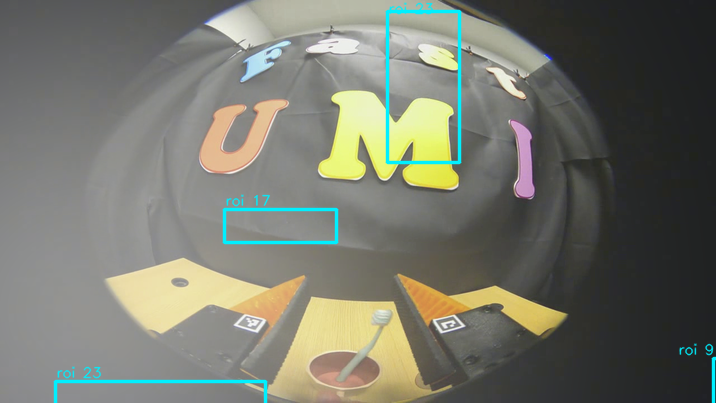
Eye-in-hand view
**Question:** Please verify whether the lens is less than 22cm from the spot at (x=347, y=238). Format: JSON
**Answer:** {"value": false}

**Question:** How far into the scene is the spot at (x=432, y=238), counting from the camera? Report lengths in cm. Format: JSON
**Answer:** {"value_cm": 38.9}

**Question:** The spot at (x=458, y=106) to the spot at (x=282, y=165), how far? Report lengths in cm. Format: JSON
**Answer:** {"value_cm": 56.8}

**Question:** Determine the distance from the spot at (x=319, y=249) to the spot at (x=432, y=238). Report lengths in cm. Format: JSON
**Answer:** {"value_cm": 26.1}

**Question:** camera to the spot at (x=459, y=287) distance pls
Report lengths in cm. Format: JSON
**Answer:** {"value_cm": 39.9}

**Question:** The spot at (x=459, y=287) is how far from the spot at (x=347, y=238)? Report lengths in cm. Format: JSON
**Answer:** {"value_cm": 36.3}

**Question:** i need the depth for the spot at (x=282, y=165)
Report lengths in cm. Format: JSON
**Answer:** {"value_cm": 39.3}

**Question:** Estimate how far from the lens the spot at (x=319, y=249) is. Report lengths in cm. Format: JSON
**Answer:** {"value_cm": 37.4}

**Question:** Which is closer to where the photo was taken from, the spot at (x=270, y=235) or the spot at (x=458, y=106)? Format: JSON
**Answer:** {"value": "spot at (x=270, y=235)"}

